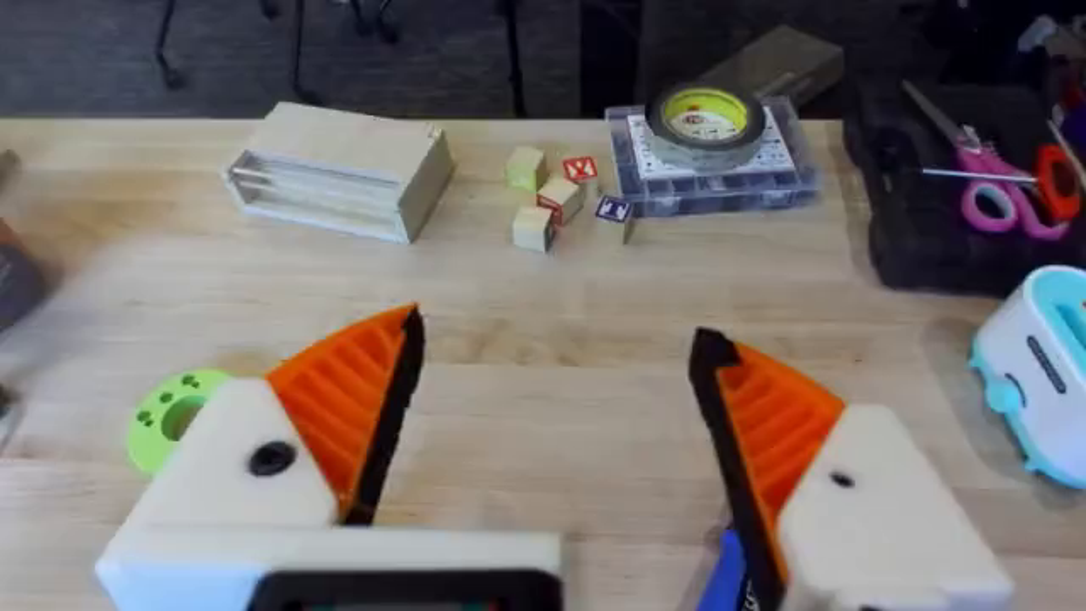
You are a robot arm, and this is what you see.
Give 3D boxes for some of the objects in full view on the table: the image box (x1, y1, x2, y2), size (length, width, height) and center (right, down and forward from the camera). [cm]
clear plastic organizer box: [604, 97, 821, 217], [18.7, 13.1, 3.5], [16.3, -14.3, 61.4] cm

